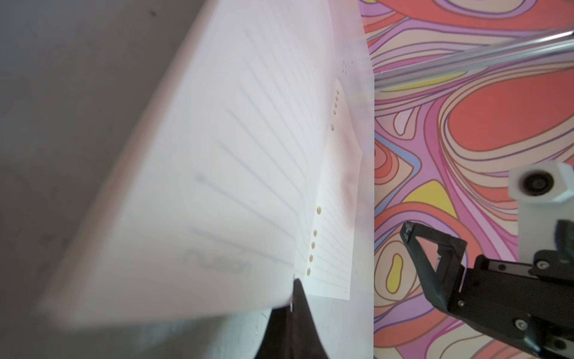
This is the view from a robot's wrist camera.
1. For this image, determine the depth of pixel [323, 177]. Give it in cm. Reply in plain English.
About 17.9 cm.
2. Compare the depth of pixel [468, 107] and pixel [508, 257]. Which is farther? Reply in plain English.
Pixel [468, 107] is farther.
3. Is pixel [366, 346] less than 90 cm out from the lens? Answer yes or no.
yes
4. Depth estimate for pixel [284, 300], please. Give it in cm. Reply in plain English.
7.7 cm from the camera.
